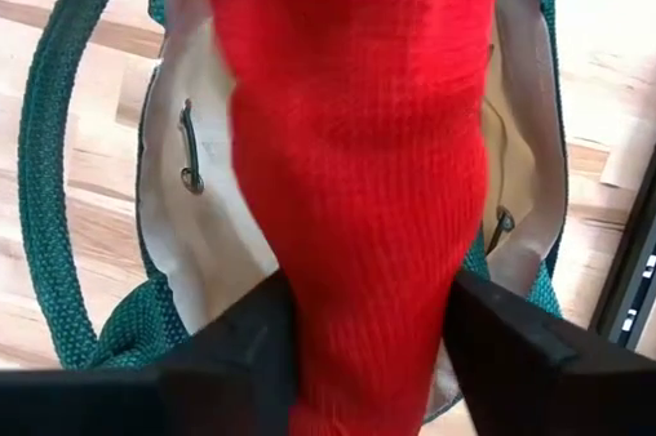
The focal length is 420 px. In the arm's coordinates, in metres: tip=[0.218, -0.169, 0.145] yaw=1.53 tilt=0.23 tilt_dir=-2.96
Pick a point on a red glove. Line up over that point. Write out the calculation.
Red glove: pixel (360, 165)
Where the gripper would land: (378, 274)
Offset right in the image ≈ -0.005 m
Offset up in the image ≈ 0.029 m
Image right, in the arm's axes = (cos(yaw), sin(yaw)) = (cos(1.53), sin(1.53)) = (0.041, 0.999)
Image up, in the arm's axes = (-sin(yaw), cos(yaw)) = (-0.999, 0.041)
Move = offset right × image right + offset up × image up = -0.005 × (0.041, 0.999) + 0.029 × (-0.999, 0.041) = (-0.029, -0.004) m
Goal = tip + move = (0.218, -0.169) + (-0.029, -0.004) = (0.189, -0.173) m
Distance to move = √((-0.029)² + (-0.004)²) = 0.029 m
Lined up to begin with (within 0.02 m)? 0.029 ≥ 0.02, so no
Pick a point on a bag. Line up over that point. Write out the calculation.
Bag: pixel (181, 250)
Where the gripper would land: (378, 274)
Offset right in the image ≈ -0.057 m
Offset up in the image ≈ 0.003 m
Image right, in the arm's axes = (cos(yaw), sin(yaw)) = (cos(1.53), sin(1.53)) = (0.041, 0.999)
Image up, in the arm's axes = (-sin(yaw), cos(yaw)) = (-0.999, 0.041)
Move = offset right × image right + offset up × image up = -0.057 × (0.041, 0.999) + 0.003 × (-0.999, 0.041) = (-0.005, -0.057) m
Goal = tip + move = (0.218, -0.169) + (-0.005, -0.057) = (0.213, -0.226) m
Distance to move = √((-0.005)² + (-0.057)²) = 0.057 m
Lined up to begin with (within 0.02 m)? 0.057 ≥ 0.02, so no
